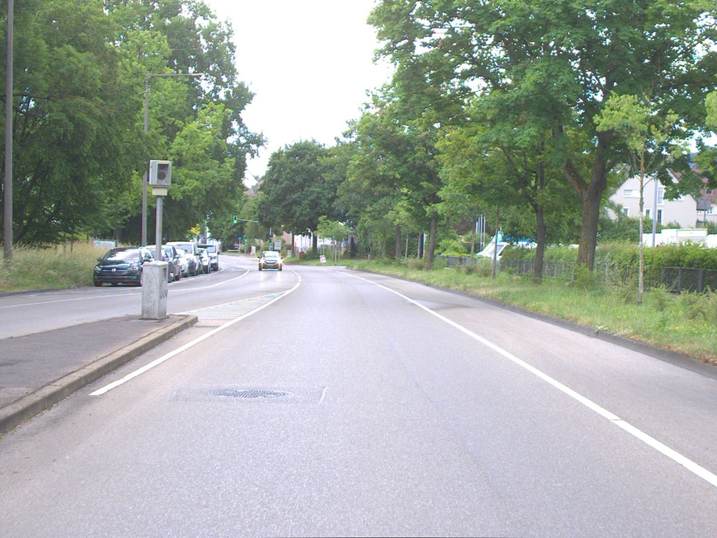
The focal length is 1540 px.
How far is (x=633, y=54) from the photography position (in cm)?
3792

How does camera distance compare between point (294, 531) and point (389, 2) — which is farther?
point (389, 2)

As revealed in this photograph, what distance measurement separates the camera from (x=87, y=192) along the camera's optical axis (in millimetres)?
70829

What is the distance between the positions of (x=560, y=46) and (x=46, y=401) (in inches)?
1341

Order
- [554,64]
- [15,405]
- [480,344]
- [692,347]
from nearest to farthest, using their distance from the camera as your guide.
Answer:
[15,405] → [692,347] → [480,344] → [554,64]

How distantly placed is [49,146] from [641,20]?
32.8 meters

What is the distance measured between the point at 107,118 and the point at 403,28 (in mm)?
25323

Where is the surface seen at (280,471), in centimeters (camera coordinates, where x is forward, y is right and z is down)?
(1029, -52, 134)

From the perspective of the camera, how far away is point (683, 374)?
731 inches

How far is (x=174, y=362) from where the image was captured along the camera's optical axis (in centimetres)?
1889

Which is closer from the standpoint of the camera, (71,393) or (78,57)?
(71,393)

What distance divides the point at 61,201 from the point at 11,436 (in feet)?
186

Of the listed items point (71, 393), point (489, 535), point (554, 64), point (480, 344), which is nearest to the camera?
point (489, 535)

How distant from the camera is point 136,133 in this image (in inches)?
2661

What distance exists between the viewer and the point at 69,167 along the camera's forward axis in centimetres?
6565

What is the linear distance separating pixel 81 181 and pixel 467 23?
87.1 ft

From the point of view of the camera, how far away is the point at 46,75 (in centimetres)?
5352

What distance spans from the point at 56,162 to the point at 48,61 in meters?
11.7

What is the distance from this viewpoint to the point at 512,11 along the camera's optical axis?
41211 mm

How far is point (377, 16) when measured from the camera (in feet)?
141

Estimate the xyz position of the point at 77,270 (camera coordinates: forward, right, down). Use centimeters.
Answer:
(5417, -989, 5)

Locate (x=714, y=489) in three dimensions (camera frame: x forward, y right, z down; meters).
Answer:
(9.71, 2.25, 1.39)

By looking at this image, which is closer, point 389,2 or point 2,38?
point 389,2
